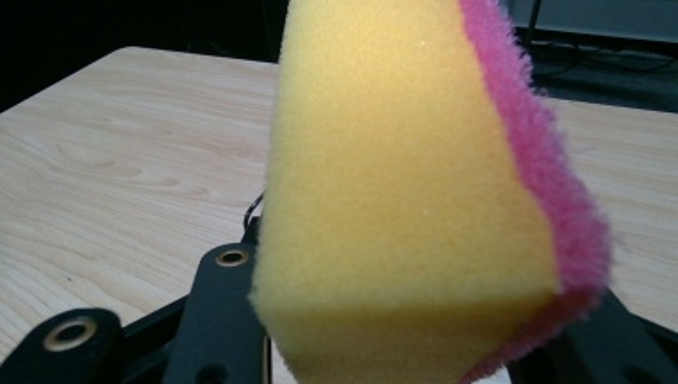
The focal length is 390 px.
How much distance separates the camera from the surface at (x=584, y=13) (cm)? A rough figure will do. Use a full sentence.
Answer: From the viewpoint of this photo, the surface at (x=584, y=13) is 141 cm away.
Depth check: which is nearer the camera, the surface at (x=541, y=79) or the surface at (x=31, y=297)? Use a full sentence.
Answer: The surface at (x=541, y=79) and the surface at (x=31, y=297) differ in depth, and the closer of them is the surface at (x=31, y=297).
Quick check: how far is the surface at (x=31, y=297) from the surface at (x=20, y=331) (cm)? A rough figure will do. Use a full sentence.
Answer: The segment joining the surface at (x=31, y=297) and the surface at (x=20, y=331) has a length of 3 cm.
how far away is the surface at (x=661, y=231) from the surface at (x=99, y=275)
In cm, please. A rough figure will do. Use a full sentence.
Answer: As the crow flies, the surface at (x=99, y=275) to the surface at (x=661, y=231) is 41 cm.
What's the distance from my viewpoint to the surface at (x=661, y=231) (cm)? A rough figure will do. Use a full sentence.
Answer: Seen from the camera, the surface at (x=661, y=231) lies at a depth of 27 cm.
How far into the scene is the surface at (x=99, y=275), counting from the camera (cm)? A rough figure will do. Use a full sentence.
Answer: Along the camera's viewing axis, the surface at (x=99, y=275) is 30 cm out.
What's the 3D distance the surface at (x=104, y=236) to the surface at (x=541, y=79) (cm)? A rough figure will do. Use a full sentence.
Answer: The surface at (x=104, y=236) and the surface at (x=541, y=79) are 176 cm apart.
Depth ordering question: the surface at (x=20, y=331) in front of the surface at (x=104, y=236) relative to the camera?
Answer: Yes
